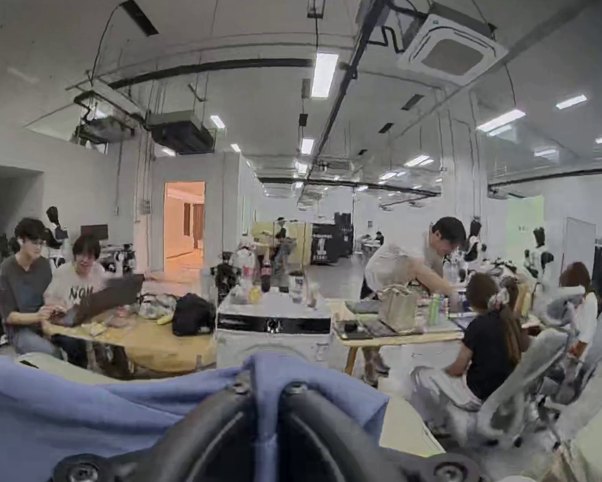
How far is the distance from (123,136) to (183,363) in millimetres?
5672

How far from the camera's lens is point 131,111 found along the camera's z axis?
3.55 meters

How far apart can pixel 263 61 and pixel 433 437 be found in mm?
4170

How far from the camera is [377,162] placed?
302.02 inches

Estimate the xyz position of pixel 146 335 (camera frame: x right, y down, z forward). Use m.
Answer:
(-0.749, 0.457, 1.023)

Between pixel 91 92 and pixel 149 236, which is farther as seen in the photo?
pixel 149 236

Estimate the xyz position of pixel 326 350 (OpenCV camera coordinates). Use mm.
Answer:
(142, 552, 1208)

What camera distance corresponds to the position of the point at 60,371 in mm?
712

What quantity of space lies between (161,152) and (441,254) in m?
6.49

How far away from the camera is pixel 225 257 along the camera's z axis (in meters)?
2.51

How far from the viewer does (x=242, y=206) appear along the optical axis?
6391 mm

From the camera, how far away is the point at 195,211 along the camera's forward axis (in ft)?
20.65

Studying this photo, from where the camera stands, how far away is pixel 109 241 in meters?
4.87

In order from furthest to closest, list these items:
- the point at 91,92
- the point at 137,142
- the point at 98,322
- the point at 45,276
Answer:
1. the point at 137,142
2. the point at 91,92
3. the point at 45,276
4. the point at 98,322

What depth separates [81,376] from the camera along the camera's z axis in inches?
29.55

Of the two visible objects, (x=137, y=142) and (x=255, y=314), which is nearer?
(x=255, y=314)

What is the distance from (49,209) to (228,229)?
159.51 inches

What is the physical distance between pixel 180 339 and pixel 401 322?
111.5cm

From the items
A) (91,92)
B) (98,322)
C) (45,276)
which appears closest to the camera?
(98,322)

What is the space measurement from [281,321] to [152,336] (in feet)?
2.11

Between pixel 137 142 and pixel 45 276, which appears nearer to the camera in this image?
pixel 45 276

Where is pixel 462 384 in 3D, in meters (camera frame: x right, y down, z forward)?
(0.791, 0.641, 0.925)

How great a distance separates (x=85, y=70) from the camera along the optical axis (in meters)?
2.99
